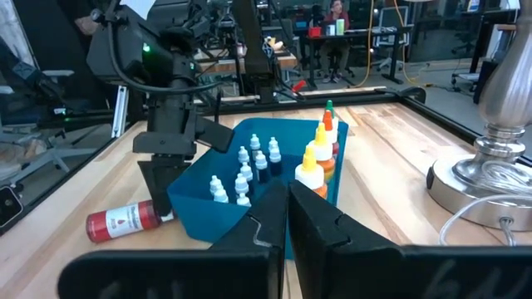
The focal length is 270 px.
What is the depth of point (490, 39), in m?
2.95
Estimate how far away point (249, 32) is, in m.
0.60
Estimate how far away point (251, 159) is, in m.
0.46
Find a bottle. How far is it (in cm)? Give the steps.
Location: (322, 145)
Edges: (315, 131), (332, 176)
Apparent span = √((332 - 315)² + (176 - 131)²) = 48 px
Real span ≈ 5.4 cm
Distance from the camera = focal length · real span / apparent span = 270 · 5.4 / 48 = 30.4 cm
